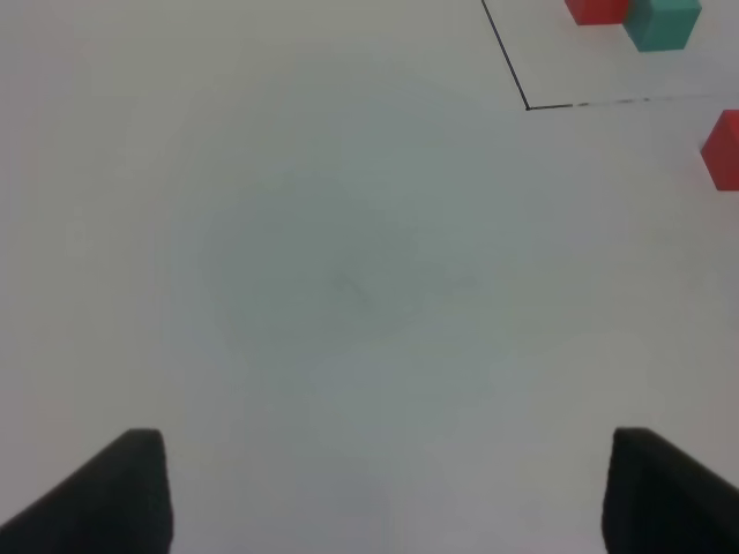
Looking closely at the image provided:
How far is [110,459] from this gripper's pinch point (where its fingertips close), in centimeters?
4.7

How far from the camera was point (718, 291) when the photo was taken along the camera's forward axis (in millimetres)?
424

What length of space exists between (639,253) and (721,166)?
9.6 centimetres

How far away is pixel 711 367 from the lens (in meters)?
0.391

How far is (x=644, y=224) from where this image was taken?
456mm

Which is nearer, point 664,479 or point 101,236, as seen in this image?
point 664,479

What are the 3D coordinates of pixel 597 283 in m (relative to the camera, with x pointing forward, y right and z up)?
(0.425, 0.134, -0.001)

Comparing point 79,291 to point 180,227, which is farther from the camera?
point 180,227

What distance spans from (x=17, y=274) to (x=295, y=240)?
0.532 feet

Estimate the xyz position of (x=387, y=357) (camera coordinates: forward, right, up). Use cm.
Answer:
(38.8, 0.6, -4.2)

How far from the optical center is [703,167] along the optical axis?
48.8 cm

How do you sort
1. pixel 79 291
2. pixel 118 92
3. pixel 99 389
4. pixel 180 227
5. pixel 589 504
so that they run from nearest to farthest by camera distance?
pixel 589 504, pixel 99 389, pixel 79 291, pixel 180 227, pixel 118 92

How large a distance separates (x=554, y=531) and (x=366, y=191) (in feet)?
0.788

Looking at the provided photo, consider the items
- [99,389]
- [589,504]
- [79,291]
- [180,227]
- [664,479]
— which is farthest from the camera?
[180,227]

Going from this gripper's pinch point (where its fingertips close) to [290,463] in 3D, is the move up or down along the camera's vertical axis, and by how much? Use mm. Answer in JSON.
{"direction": "down", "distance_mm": 60}

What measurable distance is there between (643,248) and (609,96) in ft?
0.492

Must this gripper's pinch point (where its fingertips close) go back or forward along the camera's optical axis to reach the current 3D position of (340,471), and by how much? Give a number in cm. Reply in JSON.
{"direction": "forward", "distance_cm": 22.4}

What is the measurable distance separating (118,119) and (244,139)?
0.300 feet

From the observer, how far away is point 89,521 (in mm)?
91

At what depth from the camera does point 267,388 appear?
374 millimetres

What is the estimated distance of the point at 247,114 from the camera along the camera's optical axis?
50.8cm

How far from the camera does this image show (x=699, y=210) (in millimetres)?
464

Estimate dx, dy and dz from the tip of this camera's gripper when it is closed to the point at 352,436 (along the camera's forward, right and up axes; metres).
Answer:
(0.235, -0.015, -0.049)

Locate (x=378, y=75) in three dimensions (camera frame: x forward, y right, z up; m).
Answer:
(0.541, 0.002, 0.158)

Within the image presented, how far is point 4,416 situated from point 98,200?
0.153m

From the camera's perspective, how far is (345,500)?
339 millimetres
